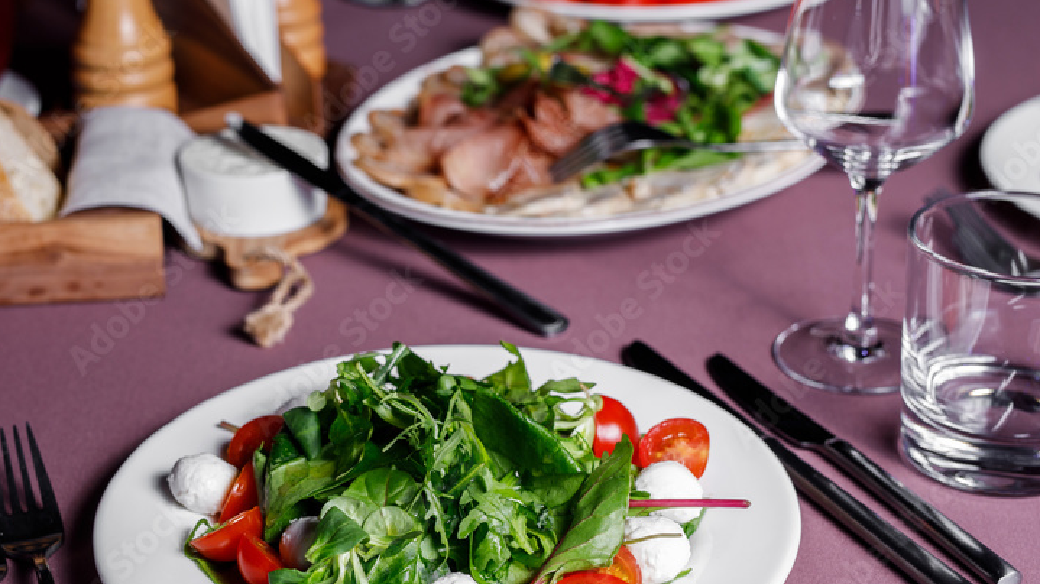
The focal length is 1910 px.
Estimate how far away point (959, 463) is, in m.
0.76
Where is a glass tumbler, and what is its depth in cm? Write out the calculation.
Pixel: (1010, 338)
Edges: (990, 492), (1030, 194)
Apparent size = sqrt((1030 - 990)**2 + (492 - 194)**2) = 301 px
Actual size ~ 12.0 cm
Depth = focal length * actual size / apparent size = 1910 * 12.0 / 301 = 76.1 cm
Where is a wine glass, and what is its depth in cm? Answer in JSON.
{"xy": [870, 101], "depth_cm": 82.6}
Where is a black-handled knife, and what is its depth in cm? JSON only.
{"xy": [833, 497], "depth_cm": 74.7}
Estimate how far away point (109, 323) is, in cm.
91.5
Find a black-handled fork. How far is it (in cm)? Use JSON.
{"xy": [36, 548], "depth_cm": 72.7}
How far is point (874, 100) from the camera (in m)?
0.82
